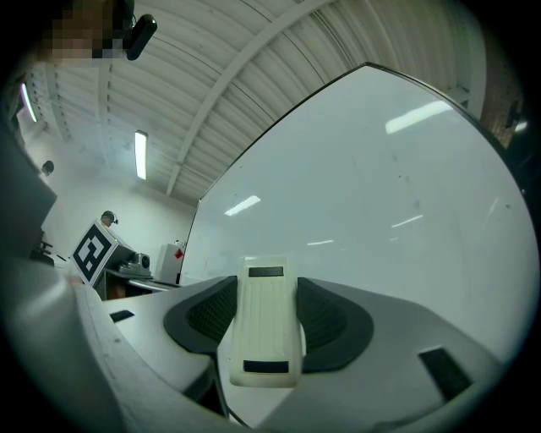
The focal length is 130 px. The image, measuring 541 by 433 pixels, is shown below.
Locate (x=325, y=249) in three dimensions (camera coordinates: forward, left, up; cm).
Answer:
(15.6, -7.2, -4.5)

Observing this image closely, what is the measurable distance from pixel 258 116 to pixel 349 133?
5.452 feet

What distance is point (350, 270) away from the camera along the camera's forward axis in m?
0.12

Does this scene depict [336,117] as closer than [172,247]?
Yes

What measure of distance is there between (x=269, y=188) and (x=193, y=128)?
1.78 metres

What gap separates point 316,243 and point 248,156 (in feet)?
1.47

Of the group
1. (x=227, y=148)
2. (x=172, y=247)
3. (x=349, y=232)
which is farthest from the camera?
(x=172, y=247)

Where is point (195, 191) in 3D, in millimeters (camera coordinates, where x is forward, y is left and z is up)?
(2804, 1787, 565)

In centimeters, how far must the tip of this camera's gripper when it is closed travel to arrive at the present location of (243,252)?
18.3

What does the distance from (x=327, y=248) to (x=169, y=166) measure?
2.90 metres

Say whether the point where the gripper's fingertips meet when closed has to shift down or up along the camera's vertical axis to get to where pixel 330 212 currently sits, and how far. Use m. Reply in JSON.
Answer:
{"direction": "up", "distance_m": 0.056}

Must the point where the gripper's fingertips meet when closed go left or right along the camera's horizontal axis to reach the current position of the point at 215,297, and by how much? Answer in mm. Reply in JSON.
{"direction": "left", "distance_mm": 26}

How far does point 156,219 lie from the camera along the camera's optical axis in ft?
7.73

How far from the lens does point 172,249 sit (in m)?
2.04

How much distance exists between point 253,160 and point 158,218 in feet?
10.40

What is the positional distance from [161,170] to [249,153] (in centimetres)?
274.6

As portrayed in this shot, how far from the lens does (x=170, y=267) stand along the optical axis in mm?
1920

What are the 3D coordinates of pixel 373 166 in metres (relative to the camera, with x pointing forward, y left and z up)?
(0.143, -0.142, 0.067)

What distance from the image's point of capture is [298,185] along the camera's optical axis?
9.19 inches

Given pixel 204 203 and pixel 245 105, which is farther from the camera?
pixel 245 105

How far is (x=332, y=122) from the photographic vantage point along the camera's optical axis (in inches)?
8.92

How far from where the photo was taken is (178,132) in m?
1.47

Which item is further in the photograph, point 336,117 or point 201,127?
point 201,127

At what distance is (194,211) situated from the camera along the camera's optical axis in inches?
122.24

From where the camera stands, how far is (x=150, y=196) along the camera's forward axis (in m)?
2.35

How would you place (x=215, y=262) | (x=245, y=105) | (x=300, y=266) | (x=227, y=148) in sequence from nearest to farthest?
(x=300, y=266)
(x=215, y=262)
(x=245, y=105)
(x=227, y=148)

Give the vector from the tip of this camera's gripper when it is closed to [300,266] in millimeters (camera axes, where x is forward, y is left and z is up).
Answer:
(66, -50, -21)
